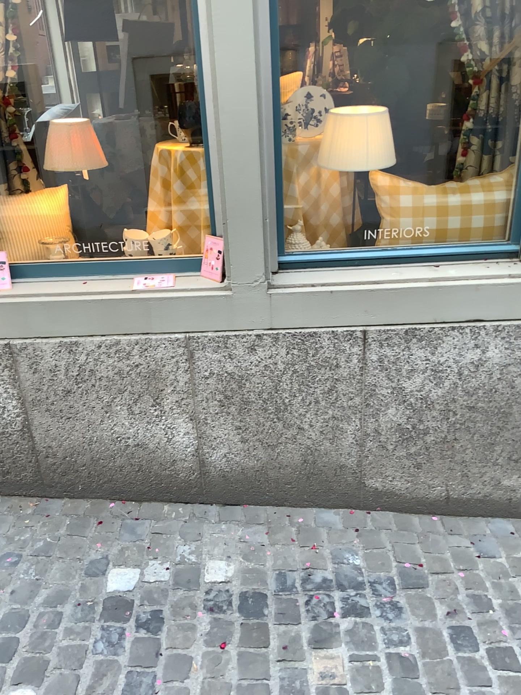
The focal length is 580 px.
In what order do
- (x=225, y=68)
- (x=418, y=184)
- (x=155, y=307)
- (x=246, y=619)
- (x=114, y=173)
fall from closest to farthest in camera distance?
(x=225, y=68) < (x=246, y=619) < (x=155, y=307) < (x=418, y=184) < (x=114, y=173)

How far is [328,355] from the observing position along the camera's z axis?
2.03 meters

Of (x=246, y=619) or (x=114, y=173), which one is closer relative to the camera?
(x=246, y=619)

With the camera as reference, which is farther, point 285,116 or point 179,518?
point 285,116

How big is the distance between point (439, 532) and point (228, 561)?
31.9 inches

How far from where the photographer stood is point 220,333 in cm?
201

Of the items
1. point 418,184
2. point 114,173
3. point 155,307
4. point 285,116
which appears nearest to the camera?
point 155,307

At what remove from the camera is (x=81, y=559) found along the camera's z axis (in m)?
1.98

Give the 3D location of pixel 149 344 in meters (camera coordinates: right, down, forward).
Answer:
(-0.39, 0.02, 2.03)

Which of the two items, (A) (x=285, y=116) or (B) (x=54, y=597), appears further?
(A) (x=285, y=116)

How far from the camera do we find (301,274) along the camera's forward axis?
78.9 inches

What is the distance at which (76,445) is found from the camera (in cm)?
219

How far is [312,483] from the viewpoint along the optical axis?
2240mm

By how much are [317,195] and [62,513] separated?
157 cm

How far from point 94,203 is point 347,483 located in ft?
7.83

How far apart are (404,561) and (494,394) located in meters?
0.68

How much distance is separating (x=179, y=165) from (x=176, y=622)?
5.28 ft

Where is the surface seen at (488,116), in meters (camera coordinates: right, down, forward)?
(0.83, -0.80, 2.08)

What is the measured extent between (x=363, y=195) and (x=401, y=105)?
797mm

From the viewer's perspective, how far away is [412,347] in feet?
6.63

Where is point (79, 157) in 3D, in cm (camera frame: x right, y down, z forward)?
(-64, -64, 203)

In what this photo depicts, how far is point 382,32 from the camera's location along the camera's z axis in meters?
2.99

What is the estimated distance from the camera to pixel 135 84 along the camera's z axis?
3234 mm
